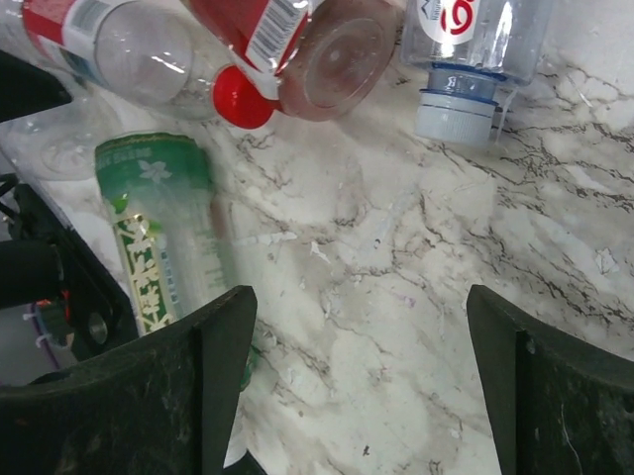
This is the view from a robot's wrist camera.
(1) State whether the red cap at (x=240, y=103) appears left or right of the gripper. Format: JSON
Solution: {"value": "left"}
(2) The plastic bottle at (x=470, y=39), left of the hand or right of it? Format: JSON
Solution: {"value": "right"}
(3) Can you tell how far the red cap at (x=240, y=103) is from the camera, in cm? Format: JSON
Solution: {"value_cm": 22}
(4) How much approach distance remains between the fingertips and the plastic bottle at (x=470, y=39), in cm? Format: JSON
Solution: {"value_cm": 7}
